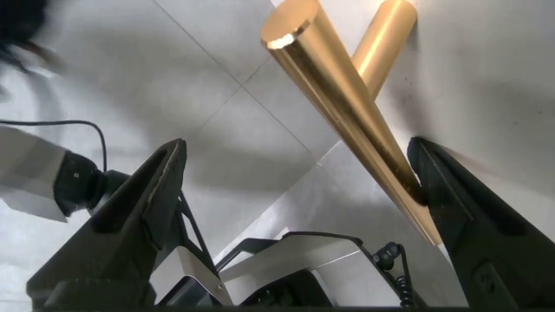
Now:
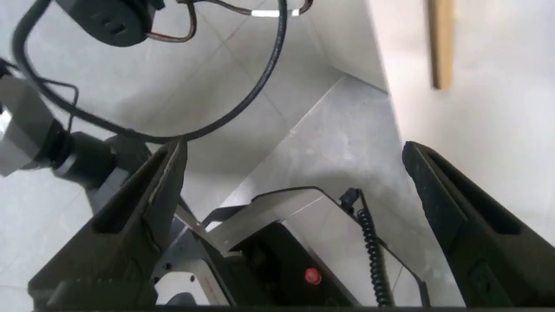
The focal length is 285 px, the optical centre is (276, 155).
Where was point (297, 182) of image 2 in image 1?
[319, 221]
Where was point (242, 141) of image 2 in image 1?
[266, 171]
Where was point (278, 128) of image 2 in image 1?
[306, 160]
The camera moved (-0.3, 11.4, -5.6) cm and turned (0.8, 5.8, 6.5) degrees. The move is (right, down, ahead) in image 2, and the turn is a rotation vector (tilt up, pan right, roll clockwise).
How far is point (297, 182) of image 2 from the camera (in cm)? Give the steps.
Match in image 1: (319, 221)
Lens distortion: small
With the camera's turn undone = (319, 221) rotated by (-0.8, -5.8, -6.5) degrees = (297, 221)
Shift in y = 221 - 182 = 39 px
Pixels from centre = 221 - 155 = 66 px
Depth = (focal length · move down - pixels from centre · move ahead) / shift = (285 · 11.4 - 66 · (-5.6)) / 39 = (3249 - (-369.6)) / 39 = 3618.6 / 39 = 92.8 cm
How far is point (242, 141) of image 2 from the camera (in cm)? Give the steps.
Match in image 1: (266, 171)
Lens distortion: small
With the camera's turn undone = (266, 171) rotated by (-0.8, -5.8, -6.5) degrees = (239, 178)
Shift in y = 178 - 141 = 37 px
Pixels from centre = 178 - 155 = 23 px
Depth = (focal length · move down - pixels from centre · move ahead) / shift = (285 · 11.4 - 23 · (-5.6)) / 37 = (3249 - (-128.8)) / 37 = 3377.8 / 37 = 91.3 cm
